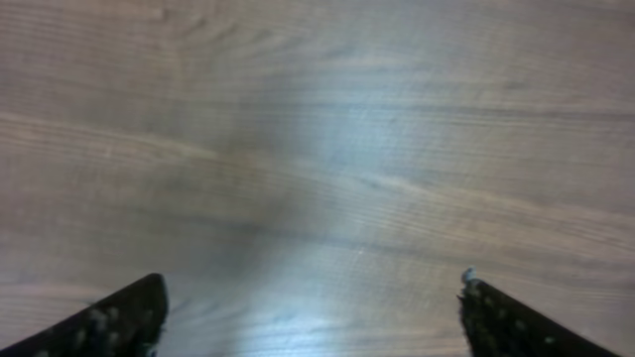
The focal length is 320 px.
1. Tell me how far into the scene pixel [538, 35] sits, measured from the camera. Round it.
About 13 in.
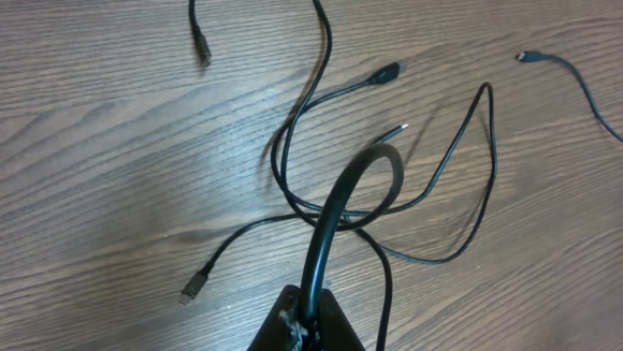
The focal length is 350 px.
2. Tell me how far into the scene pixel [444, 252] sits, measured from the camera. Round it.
About 16 in.
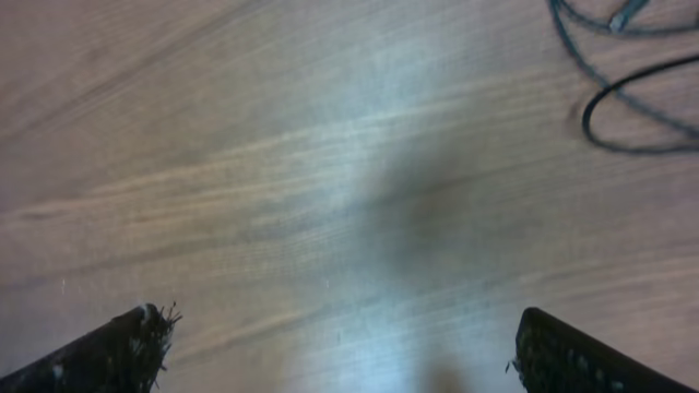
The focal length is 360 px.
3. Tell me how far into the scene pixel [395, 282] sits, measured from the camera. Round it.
About 13 in.
